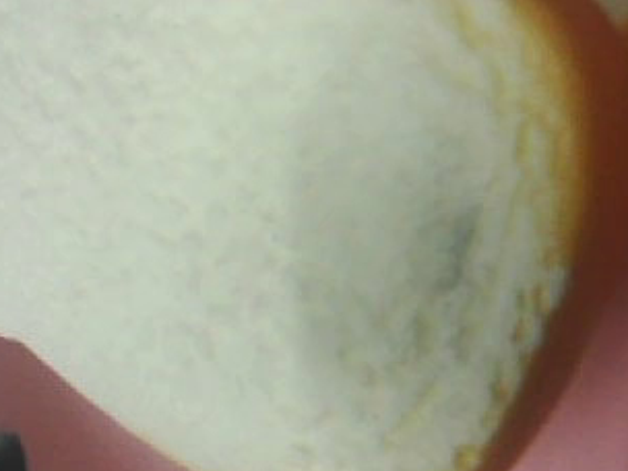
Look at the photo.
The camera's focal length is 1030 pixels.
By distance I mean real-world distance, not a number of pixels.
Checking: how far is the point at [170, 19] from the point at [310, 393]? 6.4 centimetres
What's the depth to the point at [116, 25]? 17.3 centimetres
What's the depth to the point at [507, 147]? 14.0 centimetres
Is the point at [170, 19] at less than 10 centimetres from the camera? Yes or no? no
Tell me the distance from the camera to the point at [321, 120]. 15.4 centimetres
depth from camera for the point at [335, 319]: 15.7 centimetres
